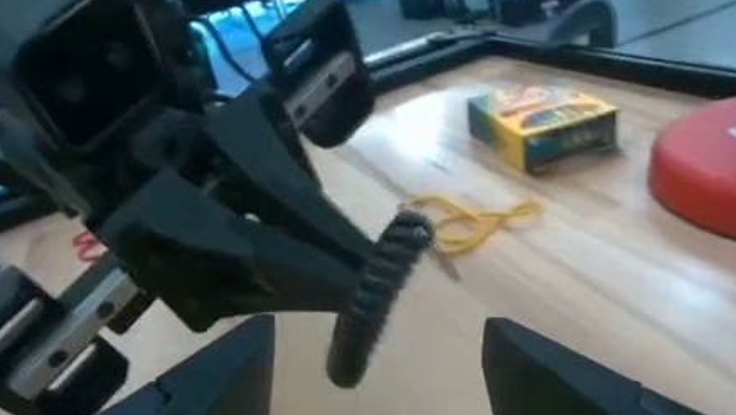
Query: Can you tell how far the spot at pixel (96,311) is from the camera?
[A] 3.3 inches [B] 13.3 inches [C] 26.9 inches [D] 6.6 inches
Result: D
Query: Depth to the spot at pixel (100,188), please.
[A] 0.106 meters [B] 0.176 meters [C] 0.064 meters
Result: B
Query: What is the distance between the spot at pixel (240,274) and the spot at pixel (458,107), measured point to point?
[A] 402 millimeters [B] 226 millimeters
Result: A
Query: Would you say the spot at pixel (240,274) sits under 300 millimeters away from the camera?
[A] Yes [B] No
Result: A
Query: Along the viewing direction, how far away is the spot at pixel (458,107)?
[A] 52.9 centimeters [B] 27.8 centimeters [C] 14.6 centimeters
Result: A
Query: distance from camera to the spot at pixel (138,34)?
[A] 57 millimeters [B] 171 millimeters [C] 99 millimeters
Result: B
